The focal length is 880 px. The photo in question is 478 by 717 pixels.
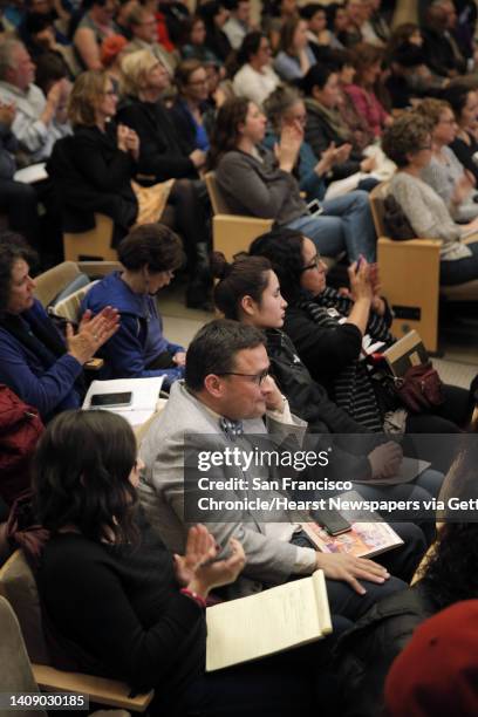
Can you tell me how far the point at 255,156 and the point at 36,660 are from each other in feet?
11.2

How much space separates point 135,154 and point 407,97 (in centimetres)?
357

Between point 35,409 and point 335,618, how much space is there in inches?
39.8

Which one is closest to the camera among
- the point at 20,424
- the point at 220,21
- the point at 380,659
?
the point at 380,659

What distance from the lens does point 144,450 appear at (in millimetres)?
2150

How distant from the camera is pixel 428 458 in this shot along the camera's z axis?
2.96 m

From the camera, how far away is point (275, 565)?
211 centimetres

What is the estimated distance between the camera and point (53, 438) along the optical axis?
1724 millimetres

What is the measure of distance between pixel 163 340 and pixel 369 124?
3.87 m

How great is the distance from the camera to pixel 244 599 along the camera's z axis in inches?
78.4

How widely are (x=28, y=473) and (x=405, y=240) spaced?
261 cm

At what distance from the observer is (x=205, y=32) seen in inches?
333

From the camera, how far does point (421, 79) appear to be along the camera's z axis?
7.79 metres

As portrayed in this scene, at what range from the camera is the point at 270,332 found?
285 cm

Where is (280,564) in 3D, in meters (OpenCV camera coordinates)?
(0.10, 0.50, 2.11)

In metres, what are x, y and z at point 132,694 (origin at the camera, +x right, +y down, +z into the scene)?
(-0.21, 0.66, 1.73)

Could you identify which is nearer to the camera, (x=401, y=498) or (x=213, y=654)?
(x=213, y=654)

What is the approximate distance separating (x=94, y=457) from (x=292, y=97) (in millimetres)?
3814

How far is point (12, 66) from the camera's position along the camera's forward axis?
5.30 metres

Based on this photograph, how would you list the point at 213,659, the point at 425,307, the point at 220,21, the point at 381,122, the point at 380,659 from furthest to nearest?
the point at 220,21 → the point at 381,122 → the point at 425,307 → the point at 213,659 → the point at 380,659

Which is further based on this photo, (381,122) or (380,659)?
(381,122)

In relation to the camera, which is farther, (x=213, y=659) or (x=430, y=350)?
(x=430, y=350)

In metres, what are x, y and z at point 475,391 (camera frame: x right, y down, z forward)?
(0.84, 0.12, 3.12)
